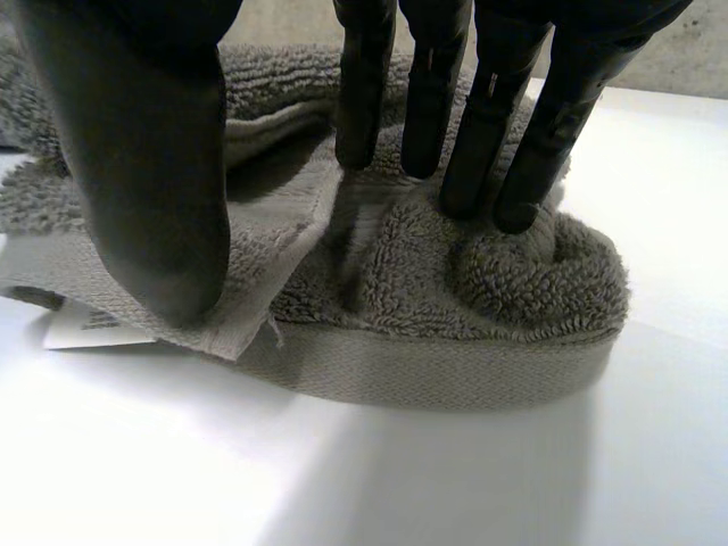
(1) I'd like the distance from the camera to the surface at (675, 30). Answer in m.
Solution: 0.527 m.
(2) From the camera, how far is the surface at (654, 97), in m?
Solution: 0.525 m.
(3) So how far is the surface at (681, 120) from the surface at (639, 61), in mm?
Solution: 155 mm.
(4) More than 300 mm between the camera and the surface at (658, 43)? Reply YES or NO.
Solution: YES.
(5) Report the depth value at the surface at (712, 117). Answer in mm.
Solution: 458 mm.
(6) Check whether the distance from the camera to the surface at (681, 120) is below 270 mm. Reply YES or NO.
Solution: NO.
